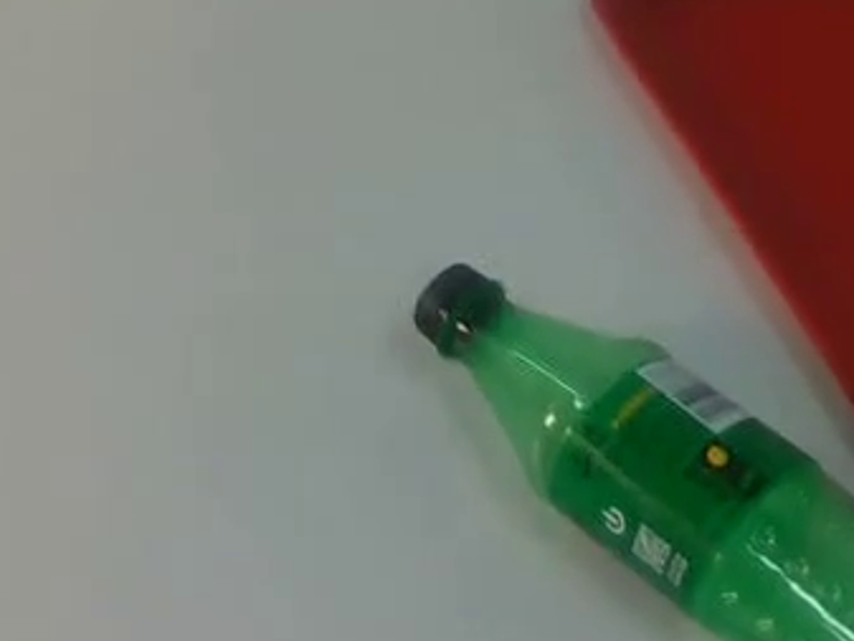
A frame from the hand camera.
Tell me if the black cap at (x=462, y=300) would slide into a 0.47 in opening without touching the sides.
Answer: no
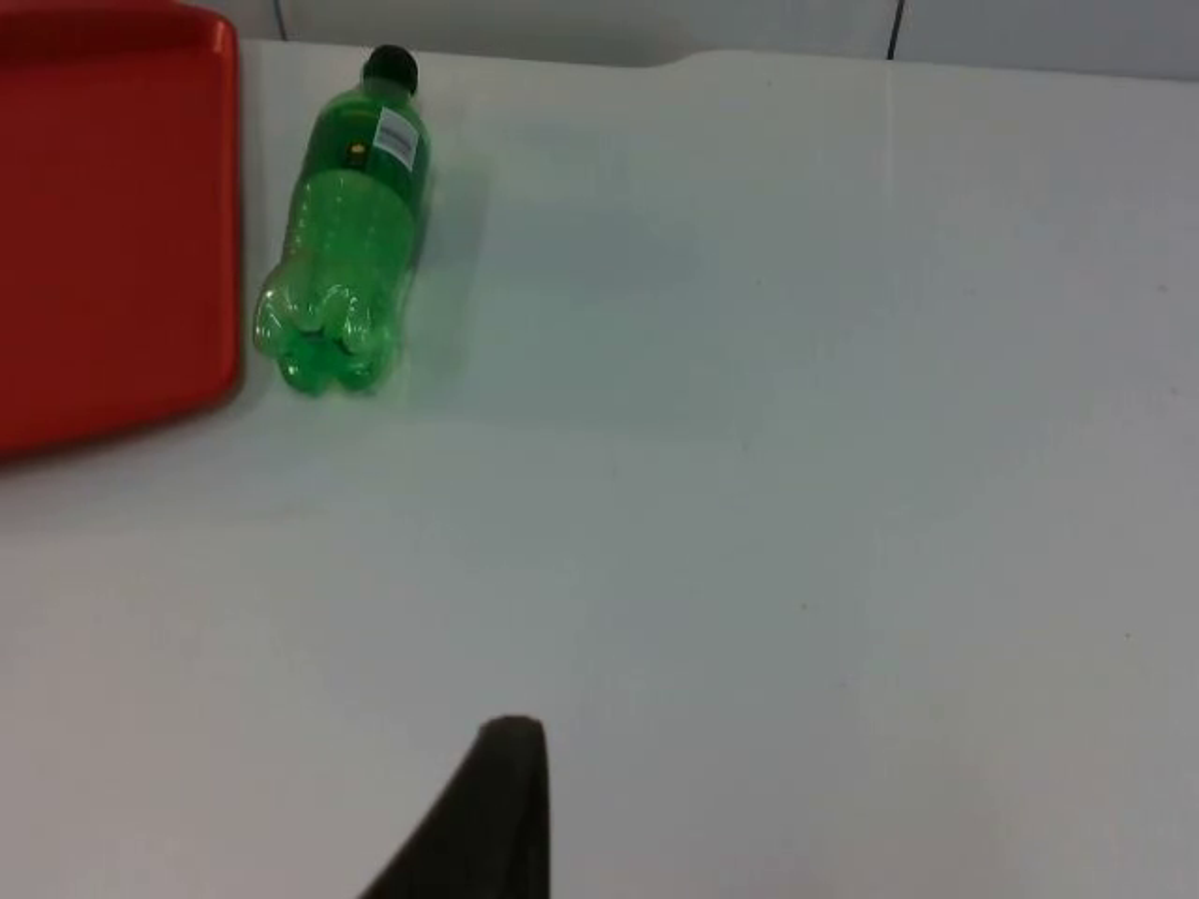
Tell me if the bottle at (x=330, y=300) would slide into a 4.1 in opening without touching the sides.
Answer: yes
